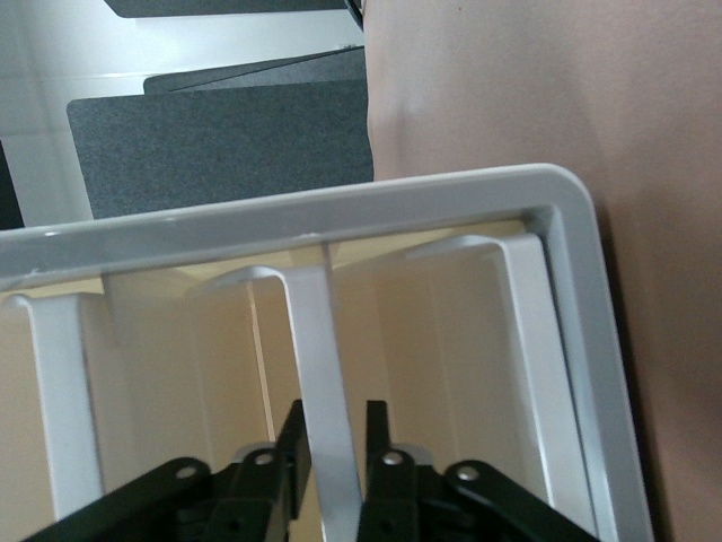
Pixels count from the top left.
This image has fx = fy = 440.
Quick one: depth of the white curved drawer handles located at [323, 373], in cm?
About 12.1 centimetres
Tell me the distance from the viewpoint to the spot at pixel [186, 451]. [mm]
About 175 millimetres
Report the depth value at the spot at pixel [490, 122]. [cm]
About 19.9 centimetres
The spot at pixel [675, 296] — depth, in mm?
About 110 millimetres
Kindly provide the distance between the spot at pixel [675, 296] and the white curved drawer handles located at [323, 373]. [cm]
About 9.4 centimetres
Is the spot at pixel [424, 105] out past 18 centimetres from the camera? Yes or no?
Yes
